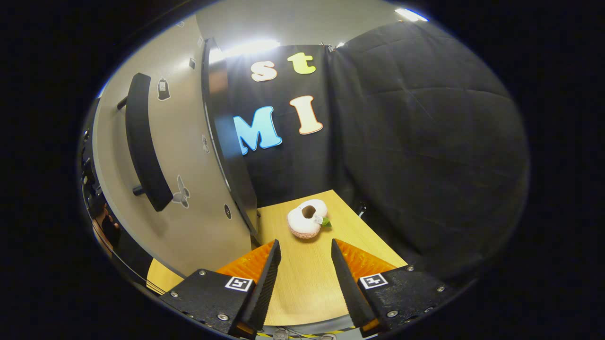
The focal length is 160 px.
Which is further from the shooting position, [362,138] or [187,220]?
[362,138]

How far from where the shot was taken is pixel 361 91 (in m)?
0.72

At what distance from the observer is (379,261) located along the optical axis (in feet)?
0.29

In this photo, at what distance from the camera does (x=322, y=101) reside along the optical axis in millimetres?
909

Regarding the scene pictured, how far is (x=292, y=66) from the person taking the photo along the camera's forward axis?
85.0cm

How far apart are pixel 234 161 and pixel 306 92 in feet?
2.45

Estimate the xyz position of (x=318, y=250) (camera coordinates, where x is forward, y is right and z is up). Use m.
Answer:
(0.496, 0.059, -0.328)

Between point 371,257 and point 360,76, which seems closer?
point 371,257

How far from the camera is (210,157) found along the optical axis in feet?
1.06

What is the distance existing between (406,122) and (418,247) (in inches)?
34.98

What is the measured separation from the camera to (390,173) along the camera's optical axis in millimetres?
765

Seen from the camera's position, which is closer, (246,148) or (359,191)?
(246,148)

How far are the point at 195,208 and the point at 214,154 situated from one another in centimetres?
22.4

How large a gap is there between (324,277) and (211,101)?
701mm

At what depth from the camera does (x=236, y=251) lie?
27.8 cm

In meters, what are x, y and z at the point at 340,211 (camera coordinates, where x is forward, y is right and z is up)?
(0.707, 0.188, -0.213)

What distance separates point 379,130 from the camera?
73.5 centimetres

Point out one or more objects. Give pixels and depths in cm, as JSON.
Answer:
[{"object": "open cabinet door", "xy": [189, 179], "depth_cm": 19.5}, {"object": "wooden table", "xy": [307, 274], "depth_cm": 39.5}, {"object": "pinkish knitted coaster", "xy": [307, 222], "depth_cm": 54.0}]
